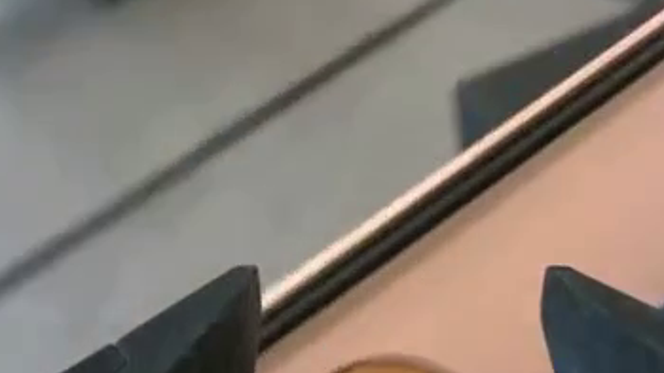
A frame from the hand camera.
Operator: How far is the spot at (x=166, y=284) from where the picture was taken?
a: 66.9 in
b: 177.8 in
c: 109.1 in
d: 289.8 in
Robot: a: 66.9 in
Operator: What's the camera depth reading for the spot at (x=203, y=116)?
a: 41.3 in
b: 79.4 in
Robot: b: 79.4 in
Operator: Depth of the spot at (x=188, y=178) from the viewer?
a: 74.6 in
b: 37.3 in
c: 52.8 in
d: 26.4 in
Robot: a: 74.6 in
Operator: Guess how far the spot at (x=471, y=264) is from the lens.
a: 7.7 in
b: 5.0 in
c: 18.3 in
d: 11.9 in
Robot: c: 18.3 in
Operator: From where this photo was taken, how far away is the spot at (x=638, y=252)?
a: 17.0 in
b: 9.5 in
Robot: a: 17.0 in
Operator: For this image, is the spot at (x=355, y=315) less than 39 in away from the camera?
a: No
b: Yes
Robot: b: Yes
